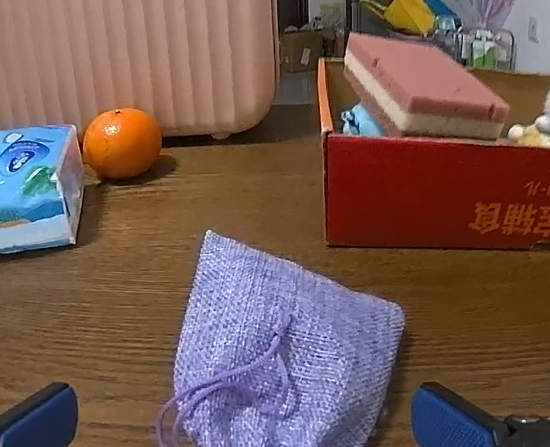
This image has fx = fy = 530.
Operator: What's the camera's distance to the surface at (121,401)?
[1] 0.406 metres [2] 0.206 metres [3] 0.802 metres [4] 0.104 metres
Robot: 2
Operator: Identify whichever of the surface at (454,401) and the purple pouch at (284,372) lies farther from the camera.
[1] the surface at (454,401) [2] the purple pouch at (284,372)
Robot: 2
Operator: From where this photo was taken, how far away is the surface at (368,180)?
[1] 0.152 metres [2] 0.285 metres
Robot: 2
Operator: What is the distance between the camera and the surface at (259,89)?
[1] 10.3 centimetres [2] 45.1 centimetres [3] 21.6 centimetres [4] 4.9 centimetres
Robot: 2
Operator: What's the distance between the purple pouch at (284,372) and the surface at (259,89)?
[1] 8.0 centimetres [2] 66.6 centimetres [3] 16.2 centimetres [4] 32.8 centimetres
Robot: 4
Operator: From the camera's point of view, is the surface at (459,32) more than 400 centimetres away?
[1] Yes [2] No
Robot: 2
